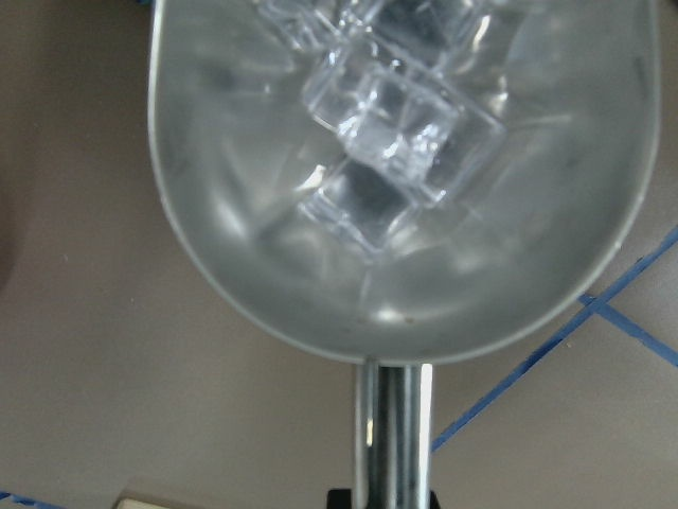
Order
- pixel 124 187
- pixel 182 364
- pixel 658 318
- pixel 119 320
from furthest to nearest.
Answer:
pixel 658 318 > pixel 182 364 > pixel 119 320 > pixel 124 187

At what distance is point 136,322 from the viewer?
318 mm

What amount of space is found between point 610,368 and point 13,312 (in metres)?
0.428

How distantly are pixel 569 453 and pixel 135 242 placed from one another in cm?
40.2

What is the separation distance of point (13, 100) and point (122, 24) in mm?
68

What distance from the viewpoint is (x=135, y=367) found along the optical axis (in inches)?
13.27

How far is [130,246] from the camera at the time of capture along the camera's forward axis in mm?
289

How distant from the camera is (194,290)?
1.014 feet

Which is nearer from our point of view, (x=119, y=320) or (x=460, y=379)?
(x=119, y=320)

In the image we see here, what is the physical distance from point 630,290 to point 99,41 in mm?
362

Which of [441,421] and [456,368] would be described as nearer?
[456,368]

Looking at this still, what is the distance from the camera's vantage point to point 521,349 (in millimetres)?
365

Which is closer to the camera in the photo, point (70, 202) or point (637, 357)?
point (70, 202)

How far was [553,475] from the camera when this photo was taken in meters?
0.452

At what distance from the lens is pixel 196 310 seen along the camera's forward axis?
0.317m

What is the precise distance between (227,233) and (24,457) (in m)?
0.340

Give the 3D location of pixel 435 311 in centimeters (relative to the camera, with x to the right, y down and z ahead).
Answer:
(3.0, 1.8, 15.3)

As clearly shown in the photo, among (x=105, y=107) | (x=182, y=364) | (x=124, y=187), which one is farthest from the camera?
(x=182, y=364)

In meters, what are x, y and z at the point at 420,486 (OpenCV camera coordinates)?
(0.018, 0.053, 0.112)

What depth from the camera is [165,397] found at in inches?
13.94

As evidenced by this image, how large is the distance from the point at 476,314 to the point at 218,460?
1.040 feet

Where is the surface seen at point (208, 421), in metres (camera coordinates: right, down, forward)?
(-0.100, 0.128, 0.371)

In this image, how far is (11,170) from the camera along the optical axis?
0.847 feet
